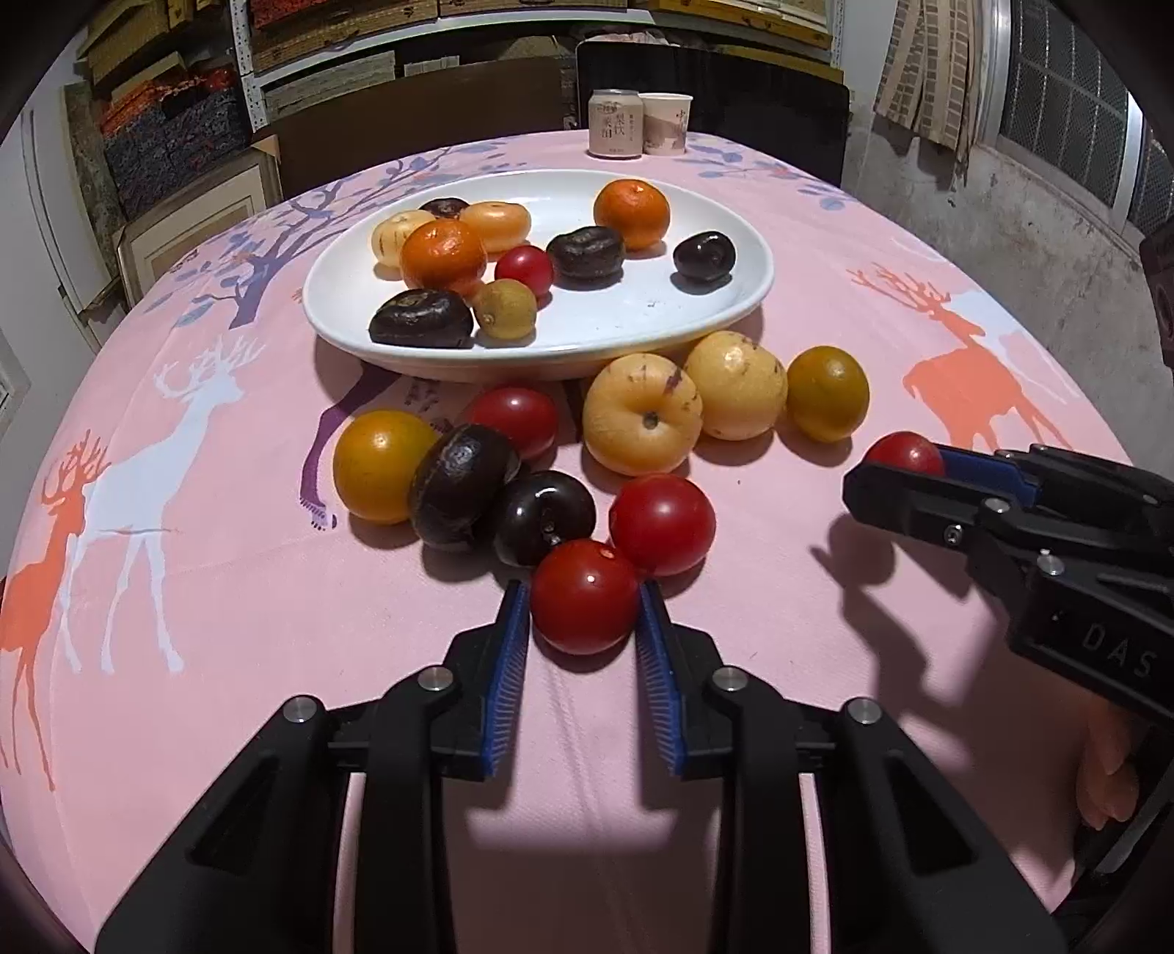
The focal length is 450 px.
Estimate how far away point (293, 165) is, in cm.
82.1
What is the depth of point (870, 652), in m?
0.12
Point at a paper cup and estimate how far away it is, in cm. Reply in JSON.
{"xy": [666, 111], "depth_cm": 39.2}
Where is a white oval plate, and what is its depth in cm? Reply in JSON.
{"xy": [642, 312], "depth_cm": 20.4}
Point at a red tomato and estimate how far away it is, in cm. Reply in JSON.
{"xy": [585, 591], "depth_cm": 10.7}
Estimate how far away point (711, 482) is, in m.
0.16
